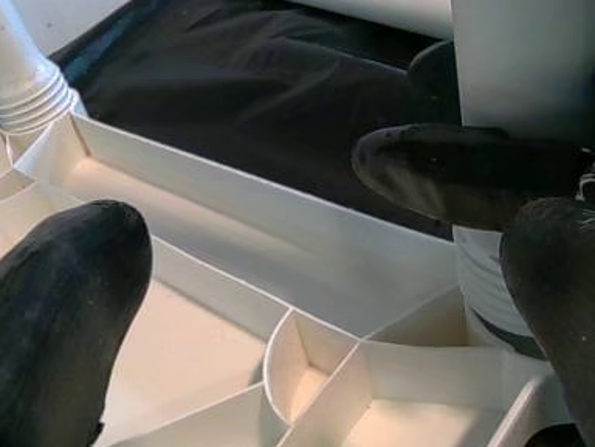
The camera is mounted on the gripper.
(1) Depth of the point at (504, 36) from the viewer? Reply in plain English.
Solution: The camera's distance to the point at (504, 36) comes out to 13.5 cm.
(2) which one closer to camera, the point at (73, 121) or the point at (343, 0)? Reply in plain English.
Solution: In this photo, of the point at (73, 121) and the point at (343, 0), the one closer to the camera is the point at (73, 121).
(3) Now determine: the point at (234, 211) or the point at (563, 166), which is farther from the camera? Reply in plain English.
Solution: Checking the point at (234, 211) against the point at (563, 166), the farther from the camera turns out to be the point at (234, 211).
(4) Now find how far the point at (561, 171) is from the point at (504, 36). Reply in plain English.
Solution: In the real scene, the point at (504, 36) and the point at (561, 171) are separated by 3.2 cm, point to point.
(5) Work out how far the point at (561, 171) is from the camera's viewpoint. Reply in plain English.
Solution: The camera is separated from the point at (561, 171) by 13.7 cm.
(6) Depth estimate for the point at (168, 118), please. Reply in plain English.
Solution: The z-distance from the camera to the point at (168, 118) is 35.7 cm.
